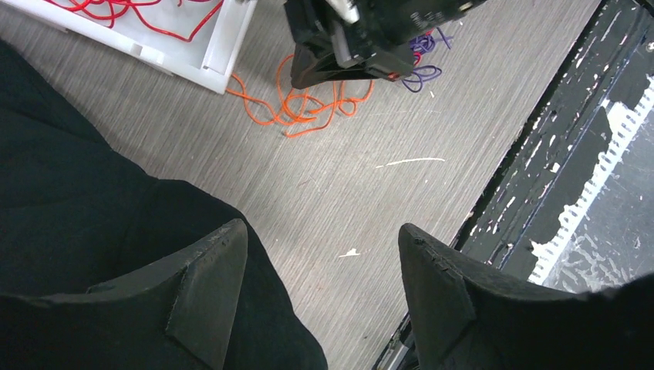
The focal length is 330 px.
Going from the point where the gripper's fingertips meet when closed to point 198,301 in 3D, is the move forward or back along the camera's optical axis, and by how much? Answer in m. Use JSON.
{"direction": "back", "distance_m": 0.057}

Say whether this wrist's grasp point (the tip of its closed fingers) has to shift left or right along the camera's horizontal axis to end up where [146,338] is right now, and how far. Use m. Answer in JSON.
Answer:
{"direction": "left", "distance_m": 0.034}

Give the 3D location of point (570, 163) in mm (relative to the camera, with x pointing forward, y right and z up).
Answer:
(397, 293, 28)

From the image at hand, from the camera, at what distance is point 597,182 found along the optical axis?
40.8 cm

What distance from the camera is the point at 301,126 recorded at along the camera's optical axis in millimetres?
336

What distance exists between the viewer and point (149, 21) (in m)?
0.29

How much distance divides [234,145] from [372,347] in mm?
281

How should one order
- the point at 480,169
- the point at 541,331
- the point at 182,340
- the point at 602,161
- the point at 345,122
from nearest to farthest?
the point at 541,331
the point at 182,340
the point at 345,122
the point at 480,169
the point at 602,161

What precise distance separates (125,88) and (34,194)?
138mm

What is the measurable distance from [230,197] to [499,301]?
30.2cm

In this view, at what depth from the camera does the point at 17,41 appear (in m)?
0.28

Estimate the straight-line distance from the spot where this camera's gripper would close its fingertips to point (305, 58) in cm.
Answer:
13.2

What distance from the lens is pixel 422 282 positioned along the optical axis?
110 mm

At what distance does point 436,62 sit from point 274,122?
0.18 m

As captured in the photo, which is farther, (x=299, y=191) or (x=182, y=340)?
(x=299, y=191)

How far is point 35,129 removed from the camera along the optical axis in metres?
0.23

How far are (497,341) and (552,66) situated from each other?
41.9cm

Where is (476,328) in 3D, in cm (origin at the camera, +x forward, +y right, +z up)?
(7.1, 3.2, -3.1)

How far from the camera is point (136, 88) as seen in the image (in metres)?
0.30

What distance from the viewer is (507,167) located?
1.267 feet

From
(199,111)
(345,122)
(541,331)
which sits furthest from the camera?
(345,122)

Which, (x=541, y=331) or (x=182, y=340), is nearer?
(x=541, y=331)

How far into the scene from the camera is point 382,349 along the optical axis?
396 millimetres

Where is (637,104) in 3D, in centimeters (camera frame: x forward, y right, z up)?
(40.1, 37.7, 10.0)

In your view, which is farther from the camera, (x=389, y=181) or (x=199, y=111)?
(x=389, y=181)

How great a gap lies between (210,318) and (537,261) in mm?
432

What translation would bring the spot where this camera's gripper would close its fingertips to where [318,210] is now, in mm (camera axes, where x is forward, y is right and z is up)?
(204, -6, -7)
